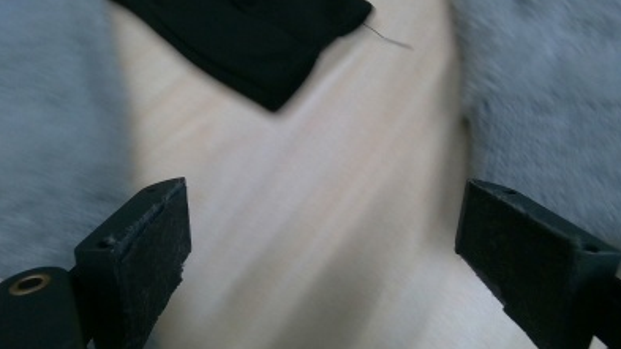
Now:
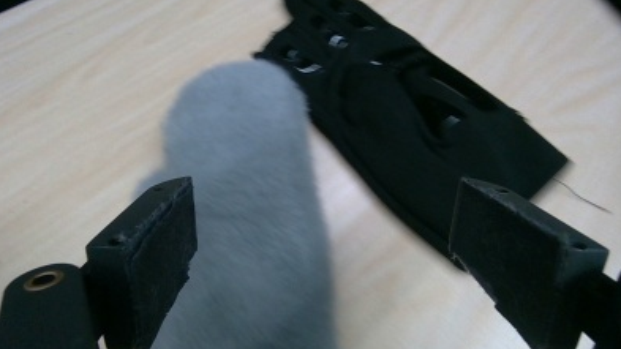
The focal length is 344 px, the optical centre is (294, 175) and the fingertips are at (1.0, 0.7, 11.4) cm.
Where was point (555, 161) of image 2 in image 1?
[362, 9]
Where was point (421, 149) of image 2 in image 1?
[225, 7]
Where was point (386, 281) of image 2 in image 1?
[198, 132]
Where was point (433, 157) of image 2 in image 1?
[239, 14]
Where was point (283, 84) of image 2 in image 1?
out of view
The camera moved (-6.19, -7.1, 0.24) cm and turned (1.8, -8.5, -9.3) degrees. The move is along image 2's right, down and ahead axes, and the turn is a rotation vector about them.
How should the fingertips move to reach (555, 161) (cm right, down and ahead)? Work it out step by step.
Same point in image 1: (362, 9)
Lens distortion: small
Without the rotation = (362, 9) rotated by (-1.8, 8.5, 9.3) degrees = (442, 32)
Shift in y = 32 − 161 = -129 px
Pixels from centre = 32 − 175 = -143 px
Depth = (focal length × move down − pixels from centre × move ahead) / shift = (344 × (-7.1) − (-143) × 0.24) / (-129) = (-2442.4 − (-34.32)) / (-129) = -2408.08 / (-129) = 18.7 cm
Right of the camera ≈ 14.4 cm
Down from the camera ≈ -0.8 cm
Offset = (right, down, depth) − fingertips = (14.4, -0.8, 18.7) − (1.0, 0.7, 11.4) = (13.4, -1.5, 7.3) cm
If I closed now, would that point be between the fingertips? no
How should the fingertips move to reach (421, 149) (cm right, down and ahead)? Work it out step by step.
Same point in image 1: (225, 7)
Lens distortion: small
Without the rotation = (225, 7) rotated by (-1.8, 8.5, 9.3) degrees = (304, 18)
Shift in y = 18 − 149 = -131 px
Pixels from centre = 18 − 175 = -157 px
Depth = (focal length × move down − pixels from centre × move ahead) / shift = (344 × (-7.1) − (-157) × 0.24) / (-131) = (-2442.4 − (-37.68)) / (-131) = -2404.72 / (-131) = 18.4 cm
Right of the camera = (x − centre x) × depth / focal length = (421 − 294) × 18.4 / 344 = 6.8 cm
Down from the camera = (y − centre y) × depth / focal length = (149 − 175) × 18.4 / 344 = -1.4 cm
Offset = (right, down, depth) − fingertips = (6.8, -1.4, 18.4) − (1.0, 0.7, 11.4) = (5.8, -2.1, 7.0) cm
If I closed now, would that point be between the fingertips? no
